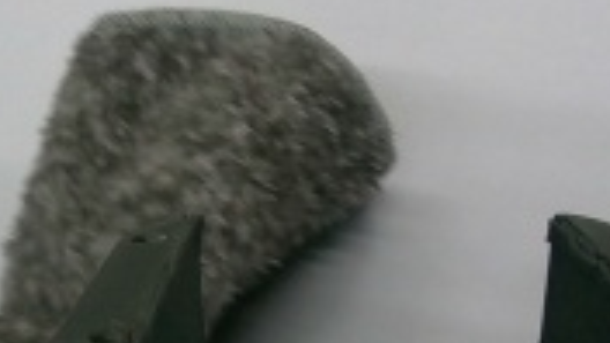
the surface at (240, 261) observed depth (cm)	15.8
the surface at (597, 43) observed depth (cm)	20.4
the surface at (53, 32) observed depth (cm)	25.7
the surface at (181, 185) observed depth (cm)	16.1
